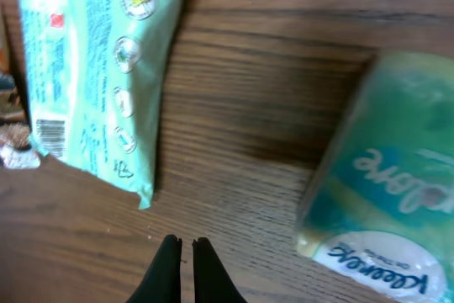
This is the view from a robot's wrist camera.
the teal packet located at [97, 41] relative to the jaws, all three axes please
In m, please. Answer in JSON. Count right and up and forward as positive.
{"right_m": -0.038, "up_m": 0.066, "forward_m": 0.041}
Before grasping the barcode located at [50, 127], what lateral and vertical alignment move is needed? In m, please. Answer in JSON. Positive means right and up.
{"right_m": -0.074, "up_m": 0.024}
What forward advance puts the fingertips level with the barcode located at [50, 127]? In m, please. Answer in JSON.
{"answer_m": 0.058}
